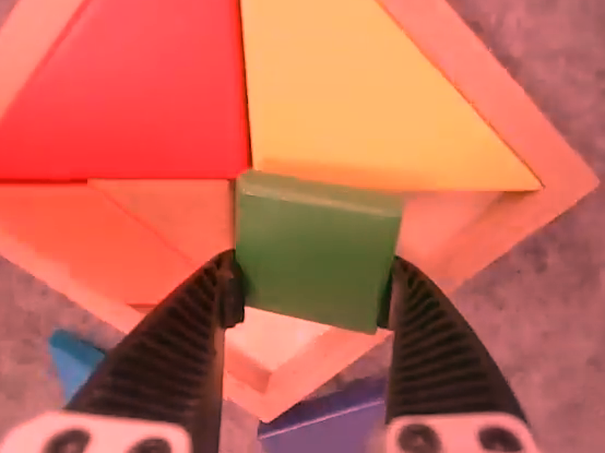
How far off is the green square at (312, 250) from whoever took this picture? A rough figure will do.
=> 0.11 m
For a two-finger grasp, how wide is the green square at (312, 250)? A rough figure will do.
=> 0.04 m
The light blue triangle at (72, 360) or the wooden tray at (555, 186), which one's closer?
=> The wooden tray
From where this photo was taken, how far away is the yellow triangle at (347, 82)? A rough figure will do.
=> 0.11 m
